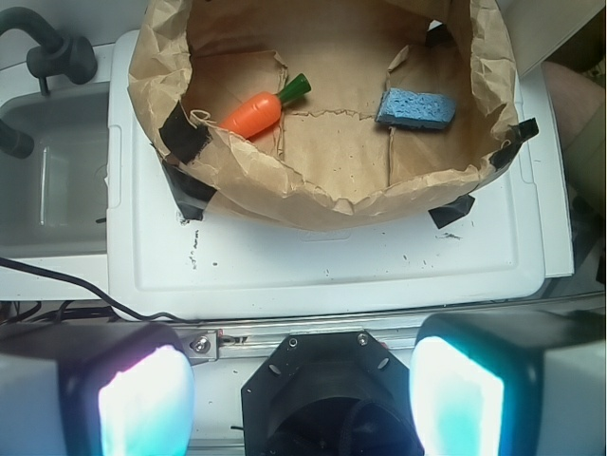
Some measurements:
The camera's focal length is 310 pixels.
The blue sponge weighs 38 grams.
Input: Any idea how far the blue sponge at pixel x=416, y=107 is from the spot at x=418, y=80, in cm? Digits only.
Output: 4.6
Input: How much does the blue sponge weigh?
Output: The blue sponge weighs 38 grams.
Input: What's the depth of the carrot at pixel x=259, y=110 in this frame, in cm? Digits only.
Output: 28.0
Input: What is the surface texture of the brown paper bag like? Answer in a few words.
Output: Wrinkled and creased
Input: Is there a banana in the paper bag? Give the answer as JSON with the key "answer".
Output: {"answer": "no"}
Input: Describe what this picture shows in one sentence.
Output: An open brown paper bag holding a carrot and a blue sponge is taped to a white surface beside a grey sink, with parts of a gripper visible at the bottom.
